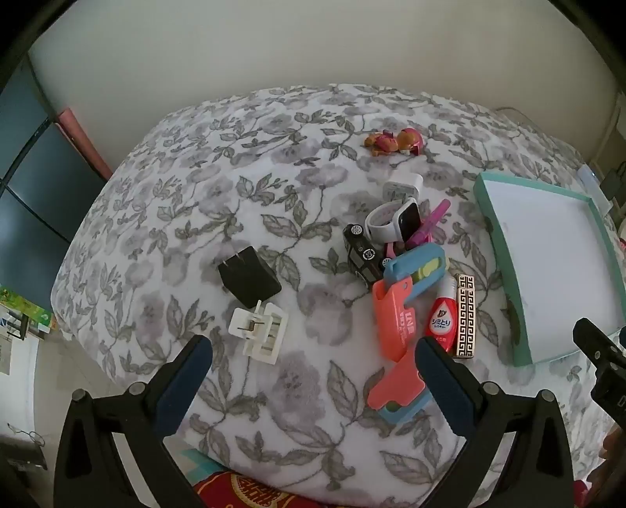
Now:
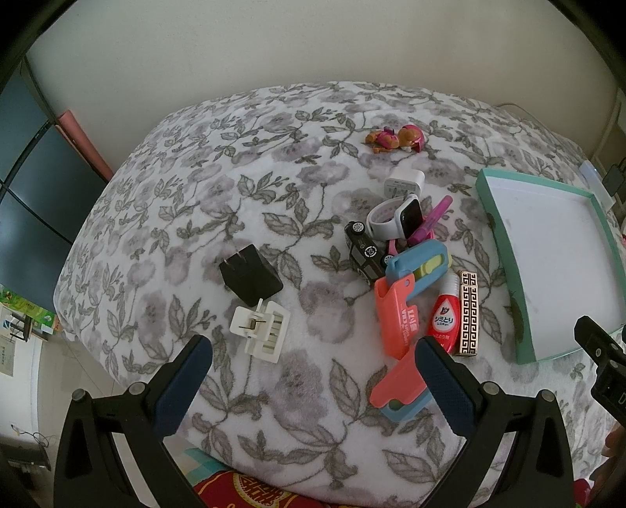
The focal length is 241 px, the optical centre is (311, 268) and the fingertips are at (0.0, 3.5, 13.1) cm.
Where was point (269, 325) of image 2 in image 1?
[267, 326]
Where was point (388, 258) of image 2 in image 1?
[386, 260]
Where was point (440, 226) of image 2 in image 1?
[438, 229]
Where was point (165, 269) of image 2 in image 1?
[163, 270]
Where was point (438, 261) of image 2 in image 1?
[436, 264]
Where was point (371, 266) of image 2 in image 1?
[369, 269]
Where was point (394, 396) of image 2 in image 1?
[392, 398]
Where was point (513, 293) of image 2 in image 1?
[510, 296]
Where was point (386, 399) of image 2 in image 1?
[384, 401]
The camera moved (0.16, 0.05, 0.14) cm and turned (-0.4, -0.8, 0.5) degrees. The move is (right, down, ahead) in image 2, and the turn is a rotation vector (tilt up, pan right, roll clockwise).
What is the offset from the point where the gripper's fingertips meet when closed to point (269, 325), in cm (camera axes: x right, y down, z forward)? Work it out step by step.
Match in image 1: (267, 326)
Lens distortion: small
With the camera's turn undone = (267, 326) rotated by (0.4, 0.8, -0.5) degrees = (271, 324)
Disparity in x = 271 - 269 = 2 px, too small to triangulate
Depth ≈ 18.8 cm
Right of the camera ≈ -3.4 cm
Down from the camera ≈ 4.6 cm
From the fingertips = (right, down, depth) - fingertips = (-3.4, 4.6, 18.8) - (0.0, 3.5, 13.1) = (-3.4, 1.1, 5.7) cm
Between the fingers? no
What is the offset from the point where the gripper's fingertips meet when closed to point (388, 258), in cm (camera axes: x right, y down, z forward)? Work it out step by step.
Match in image 1: (386, 260)
Lens distortion: small
With the camera's turn undone = (386, 260) rotated by (0.4, 0.8, -0.5) degrees = (390, 258)
Disparity in x = 390 - 388 = 2 px, too small to triangulate
Depth ≈ 20.1 cm
Right of the camera ≈ 6.6 cm
Down from the camera ≈ -0.9 cm
From the fingertips = (right, down, depth) - fingertips = (6.6, -0.9, 20.1) - (0.0, 3.5, 13.1) = (6.6, -4.4, 7.0) cm
Between the fingers? no
